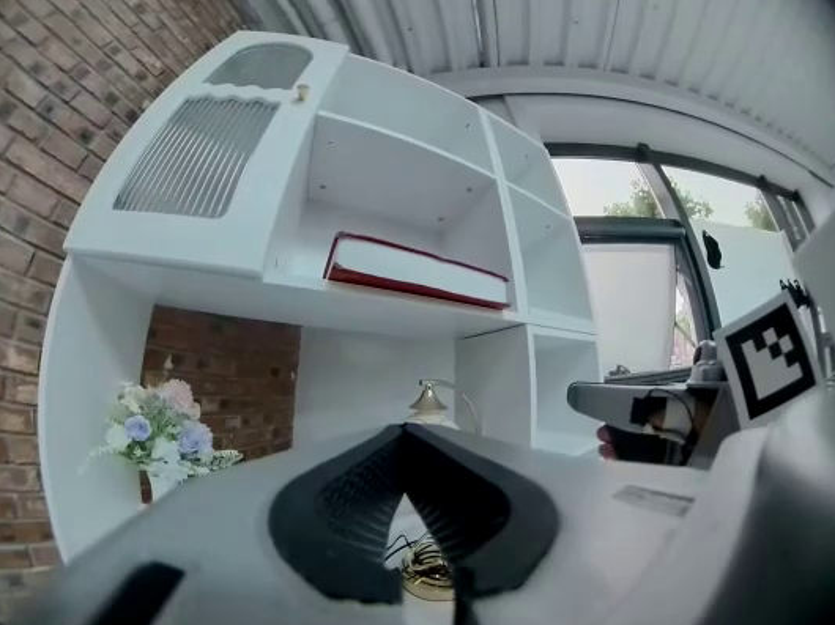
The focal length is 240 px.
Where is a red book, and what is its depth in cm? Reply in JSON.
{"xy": [415, 269], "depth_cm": 29.6}
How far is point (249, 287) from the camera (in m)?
0.270
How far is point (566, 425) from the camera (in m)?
0.497
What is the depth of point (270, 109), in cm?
29.0
